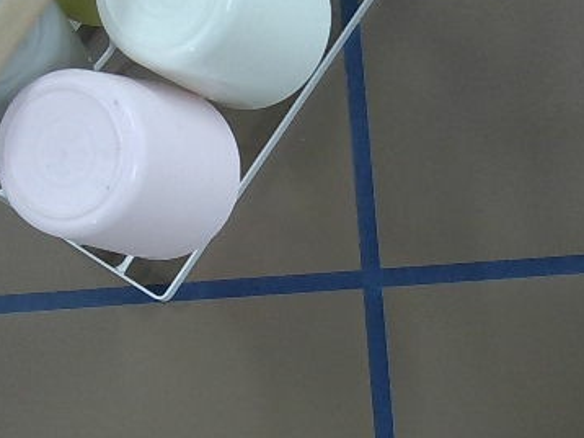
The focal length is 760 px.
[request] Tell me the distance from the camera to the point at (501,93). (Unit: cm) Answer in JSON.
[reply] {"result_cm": 42.3}
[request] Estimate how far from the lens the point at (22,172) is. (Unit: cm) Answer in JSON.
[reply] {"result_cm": 25.6}
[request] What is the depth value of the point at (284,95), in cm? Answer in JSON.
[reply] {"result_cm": 33.5}
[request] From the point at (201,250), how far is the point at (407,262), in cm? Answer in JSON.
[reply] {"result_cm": 10.9}
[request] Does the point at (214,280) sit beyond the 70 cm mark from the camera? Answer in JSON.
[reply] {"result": false}
